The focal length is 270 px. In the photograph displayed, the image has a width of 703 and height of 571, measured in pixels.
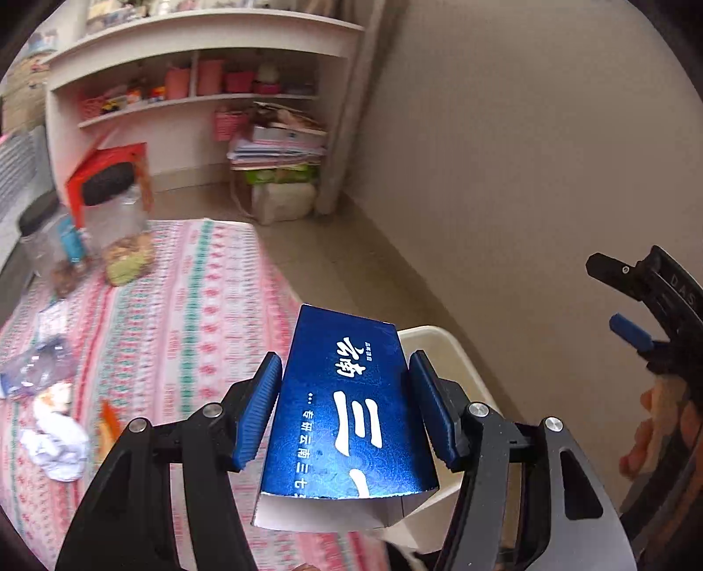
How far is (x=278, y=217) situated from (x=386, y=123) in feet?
1.64

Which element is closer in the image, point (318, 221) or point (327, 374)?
point (327, 374)

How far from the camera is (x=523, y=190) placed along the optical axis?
1.428ft

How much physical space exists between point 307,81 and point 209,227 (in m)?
0.84

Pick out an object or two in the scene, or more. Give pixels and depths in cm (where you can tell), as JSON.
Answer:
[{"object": "flattened plastic bottle", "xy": [35, 365]}, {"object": "shelves", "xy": [193, 100], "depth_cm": 67.9}, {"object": "blue carton", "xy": [352, 417], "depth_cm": 8.9}, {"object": "orange scrap", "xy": [108, 422]}, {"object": "striped patterned cloth", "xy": [185, 316], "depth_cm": 30.7}]

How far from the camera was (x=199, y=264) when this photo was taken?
372 mm

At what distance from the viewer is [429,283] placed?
0.73 m

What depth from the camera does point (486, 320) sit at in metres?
0.57

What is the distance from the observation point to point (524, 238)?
45.6cm

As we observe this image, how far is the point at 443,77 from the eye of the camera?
1.685 feet

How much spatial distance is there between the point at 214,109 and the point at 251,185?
0.46 metres

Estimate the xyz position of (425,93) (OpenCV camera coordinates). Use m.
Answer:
(0.221, -0.550, 0.584)

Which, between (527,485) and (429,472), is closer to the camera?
(527,485)

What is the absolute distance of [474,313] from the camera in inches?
23.73

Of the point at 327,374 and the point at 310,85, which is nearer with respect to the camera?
the point at 327,374

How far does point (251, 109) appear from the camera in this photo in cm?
76.0

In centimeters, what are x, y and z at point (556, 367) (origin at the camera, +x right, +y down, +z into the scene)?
(42.9, 15.6, 40.9)

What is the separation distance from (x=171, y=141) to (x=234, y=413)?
127.5 cm
